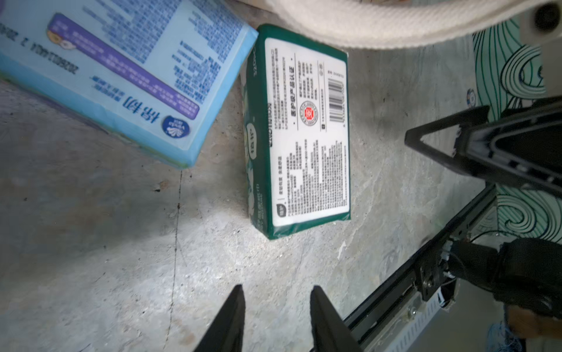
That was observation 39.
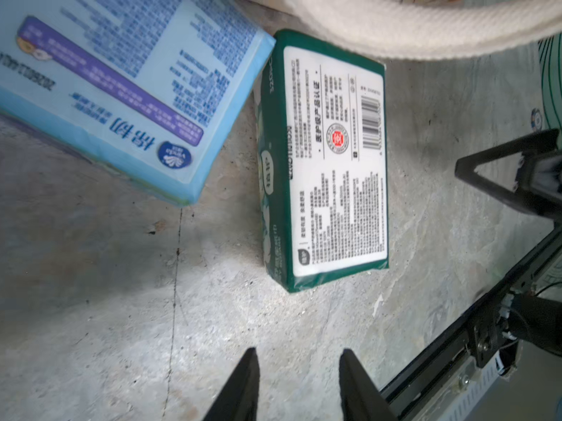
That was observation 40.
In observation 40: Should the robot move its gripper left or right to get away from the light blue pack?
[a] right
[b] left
a
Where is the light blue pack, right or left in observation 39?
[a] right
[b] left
b
